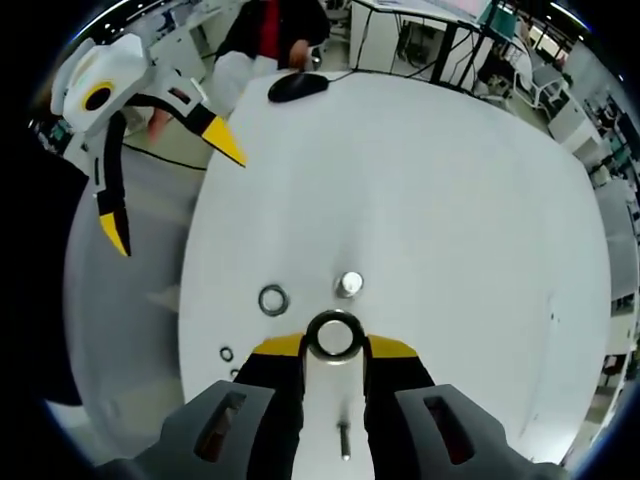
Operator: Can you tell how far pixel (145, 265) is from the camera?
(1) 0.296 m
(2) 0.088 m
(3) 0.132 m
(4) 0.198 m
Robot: 4
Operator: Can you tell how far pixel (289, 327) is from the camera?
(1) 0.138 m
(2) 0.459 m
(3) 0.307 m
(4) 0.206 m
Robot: 4
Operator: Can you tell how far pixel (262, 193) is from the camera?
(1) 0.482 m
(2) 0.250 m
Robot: 2
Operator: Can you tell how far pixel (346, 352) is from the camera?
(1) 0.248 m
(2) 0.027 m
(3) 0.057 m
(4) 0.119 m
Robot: 4
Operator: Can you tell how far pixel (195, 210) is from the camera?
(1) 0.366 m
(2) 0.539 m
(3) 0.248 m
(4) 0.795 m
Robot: 3
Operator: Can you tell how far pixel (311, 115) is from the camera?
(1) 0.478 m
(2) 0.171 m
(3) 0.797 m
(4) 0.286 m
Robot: 4
